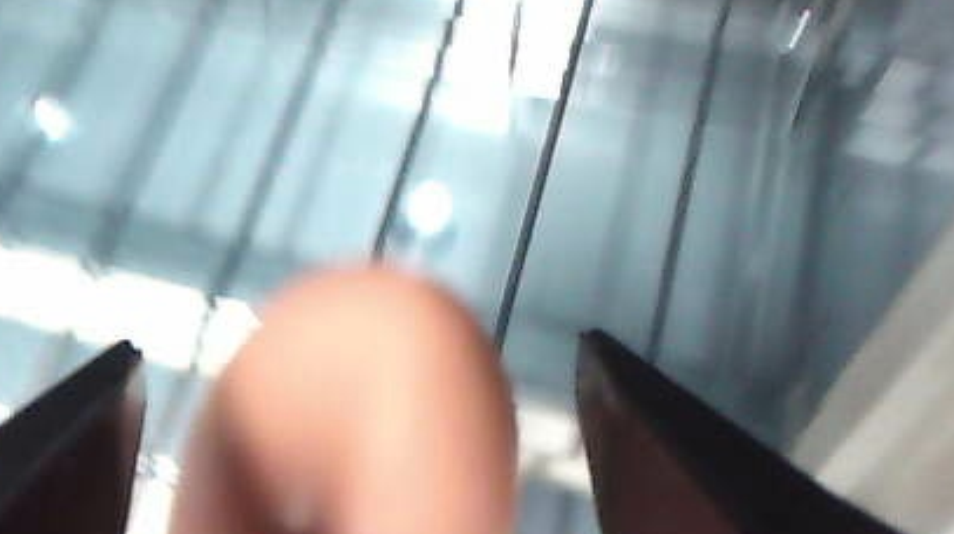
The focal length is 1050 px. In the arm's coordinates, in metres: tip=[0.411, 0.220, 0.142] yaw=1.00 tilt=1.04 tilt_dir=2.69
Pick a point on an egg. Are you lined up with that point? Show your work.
Egg: at (343, 483)
Going straight down, the gripper lands at: (366, 369)
Gap right in the picture ≈ -0.002 m
Gap up in the picture ≈ -0.014 m
Picture right, in the arm's axes = (cos(yaw), sin(yaw)) = (cos(1.00), sin(1.00)) = (0.540, 0.841)
Picture up, in the arm's axes = (-sin(yaw), cos(yaw)) = (-0.841, 0.540)
Move = gap right × picture right + gap up × picture up = -0.002 × (0.540, 0.841) + (-0.014) × (-0.841, 0.540) = (0.011, -0.009) m
New position = tip + move = (0.411, 0.220) + (0.011, -0.009) = (0.422, 0.211) m
Length of the move = √(0.011² + (-0.009)²) = 0.014 m
Lined up (within 0.02 m)? 0.014 < 0.02, so yes
